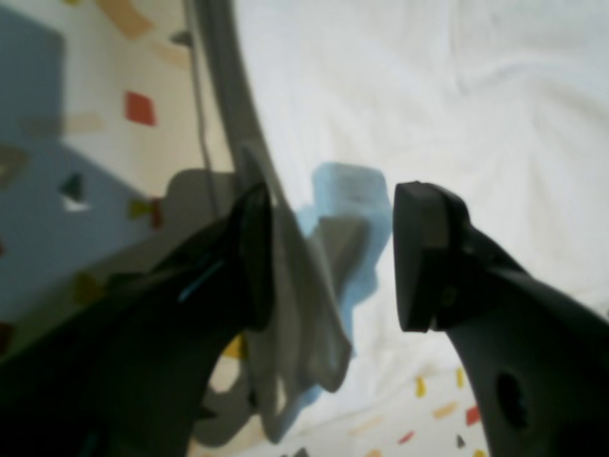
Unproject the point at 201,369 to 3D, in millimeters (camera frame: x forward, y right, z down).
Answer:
(84, -24, 33)

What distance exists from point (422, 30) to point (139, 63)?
4.19 inches

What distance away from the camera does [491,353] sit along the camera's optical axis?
0.072m

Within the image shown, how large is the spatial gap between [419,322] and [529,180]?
0.132 metres

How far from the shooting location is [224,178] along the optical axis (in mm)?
119

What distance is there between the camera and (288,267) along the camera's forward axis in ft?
0.385

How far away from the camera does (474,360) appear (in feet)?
0.258

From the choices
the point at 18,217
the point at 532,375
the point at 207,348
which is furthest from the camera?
the point at 18,217

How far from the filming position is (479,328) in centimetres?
7.5

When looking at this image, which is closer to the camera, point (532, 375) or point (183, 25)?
point (532, 375)

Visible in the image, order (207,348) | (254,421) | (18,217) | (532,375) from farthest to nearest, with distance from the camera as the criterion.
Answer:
(254,421) > (18,217) > (207,348) > (532,375)

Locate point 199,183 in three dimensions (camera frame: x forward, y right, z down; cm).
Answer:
(11.8, -3.4, -1.5)

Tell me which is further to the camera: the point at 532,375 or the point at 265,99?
the point at 265,99

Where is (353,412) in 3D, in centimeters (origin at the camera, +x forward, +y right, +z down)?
(14.4, 2.1, 7.8)

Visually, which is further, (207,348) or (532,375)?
(207,348)

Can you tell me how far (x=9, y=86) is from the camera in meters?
0.101

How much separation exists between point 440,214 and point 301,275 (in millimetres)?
53

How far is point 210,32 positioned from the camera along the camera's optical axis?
4.41 inches

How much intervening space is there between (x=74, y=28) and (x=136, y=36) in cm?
1.5

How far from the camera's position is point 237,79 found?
0.115 meters

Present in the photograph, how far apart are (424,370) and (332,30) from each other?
0.479 ft

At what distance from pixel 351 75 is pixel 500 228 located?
0.109 metres

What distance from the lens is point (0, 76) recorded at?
101mm
